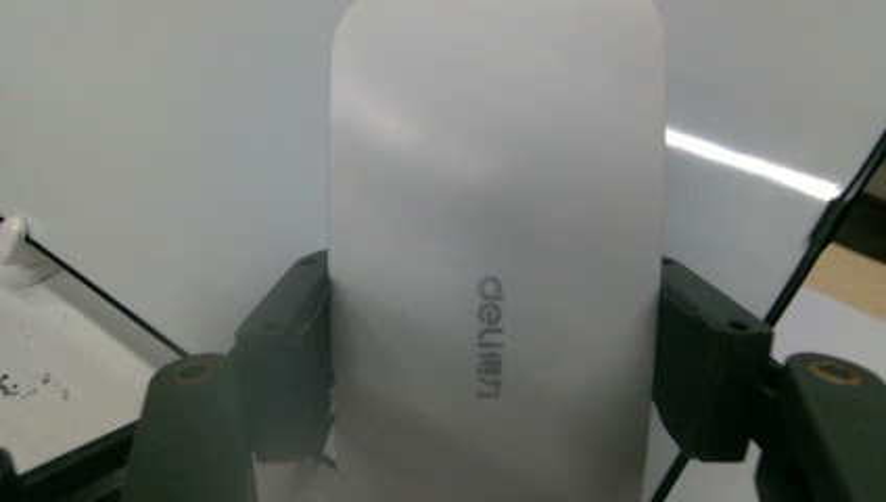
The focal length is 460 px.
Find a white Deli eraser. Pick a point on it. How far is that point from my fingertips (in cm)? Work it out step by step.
Where the fingertips would meet: pixel (478, 277), depth ≈ 11.2 cm
White Deli eraser: pixel (496, 147), depth ≈ 8.0 cm
Forward = object depth - fingertip depth = 8.0 - 11.2 = -3.2 cm
Right of the fingertips ≈ 0.1 cm
Down from the fingertips ≈ -2.5 cm
Straight-line distance = √(forward² + right² + down²) = √((-3.2)² + 0.1² + (-2.5)²) = 4.1 cm
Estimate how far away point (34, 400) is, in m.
0.186
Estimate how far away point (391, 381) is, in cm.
8.6
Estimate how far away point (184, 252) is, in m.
0.177
